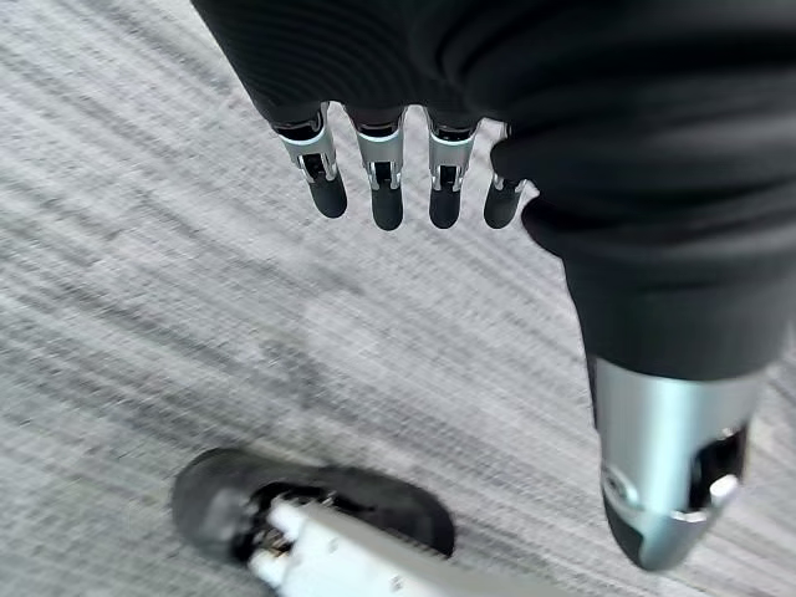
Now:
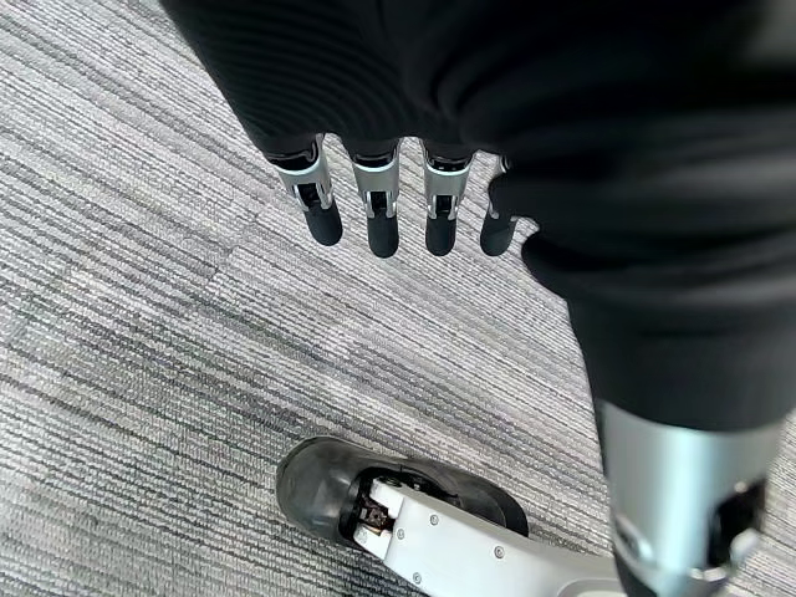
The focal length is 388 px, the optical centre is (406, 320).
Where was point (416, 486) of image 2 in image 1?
[326, 502]
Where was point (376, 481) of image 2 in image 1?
[278, 499]
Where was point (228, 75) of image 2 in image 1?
on the gripper
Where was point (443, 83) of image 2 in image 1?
on the gripper
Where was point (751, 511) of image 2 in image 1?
on the gripper
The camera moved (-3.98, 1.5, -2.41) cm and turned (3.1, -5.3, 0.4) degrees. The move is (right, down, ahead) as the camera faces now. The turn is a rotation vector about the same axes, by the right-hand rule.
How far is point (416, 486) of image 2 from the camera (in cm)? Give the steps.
In image 1: (326, 502)
Lens distortion: small
Corrected for the turn = (326, 502) rotated by (-3.1, 5.3, -0.4) degrees = (363, 526)
Parallax in x = 363 - 416 = -53 px
Pixels from centre = 363 - 406 = -43 px
Depth = (focal length * move right - pixels from centre * move ahead) / parallax = (388 * (-3.98) - (-43) * (-2.41)) / (-53) = (-1544.24 - 103.63) / (-53) = -1647.87 / (-53) = 31.1 cm
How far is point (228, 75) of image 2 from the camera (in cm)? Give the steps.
In image 1: it moves with the camera, so can't triangulate
Estimated depth ≈ 8.0 cm
